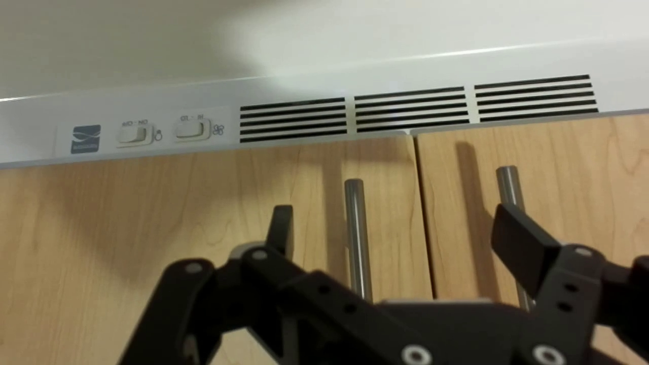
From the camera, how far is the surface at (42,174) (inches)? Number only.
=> 11.0
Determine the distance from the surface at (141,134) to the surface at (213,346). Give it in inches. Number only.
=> 8.9
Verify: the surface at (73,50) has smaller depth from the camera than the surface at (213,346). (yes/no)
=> No
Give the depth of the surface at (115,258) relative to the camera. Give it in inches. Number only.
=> 10.0
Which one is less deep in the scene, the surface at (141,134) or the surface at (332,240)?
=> surface at (332,240)
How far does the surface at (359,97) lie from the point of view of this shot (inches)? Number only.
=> 10.9
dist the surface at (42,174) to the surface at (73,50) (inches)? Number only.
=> 3.7
